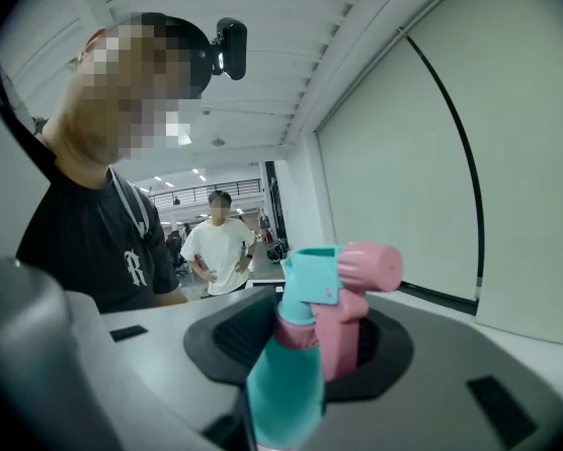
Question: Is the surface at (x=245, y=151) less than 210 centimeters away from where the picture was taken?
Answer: no

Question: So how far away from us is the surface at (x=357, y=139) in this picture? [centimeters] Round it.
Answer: about 135 centimeters

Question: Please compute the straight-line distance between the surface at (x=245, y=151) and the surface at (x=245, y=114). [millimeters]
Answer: about 1108 millimeters

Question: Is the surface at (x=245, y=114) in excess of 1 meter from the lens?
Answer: yes

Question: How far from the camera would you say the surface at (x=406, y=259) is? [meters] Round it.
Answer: about 1.10 meters

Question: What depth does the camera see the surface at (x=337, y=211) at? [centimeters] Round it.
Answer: about 207 centimeters

